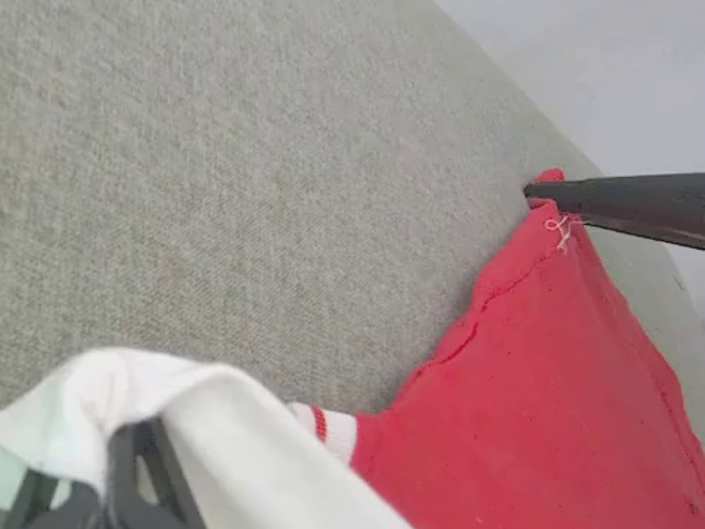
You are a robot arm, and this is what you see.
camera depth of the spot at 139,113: 156 millimeters
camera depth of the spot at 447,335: 241 millimeters
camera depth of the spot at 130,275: 138 millimeters
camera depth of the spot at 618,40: 682 millimeters
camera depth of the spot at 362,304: 207 millimeters
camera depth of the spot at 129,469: 79 millimeters
